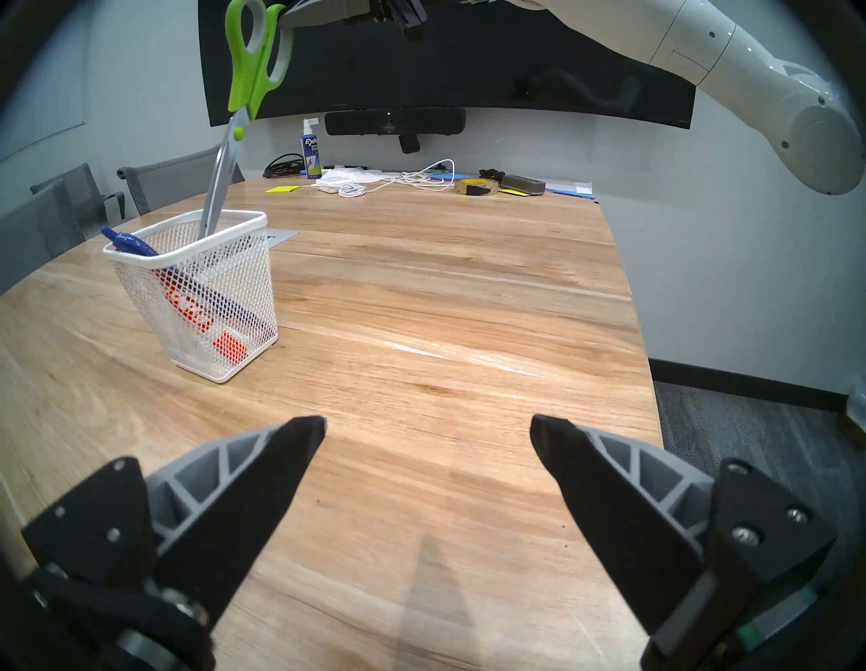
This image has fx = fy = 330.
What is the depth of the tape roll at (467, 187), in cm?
84.4
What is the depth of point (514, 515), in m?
0.16
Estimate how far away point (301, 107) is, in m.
1.02
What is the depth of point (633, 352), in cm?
27.8
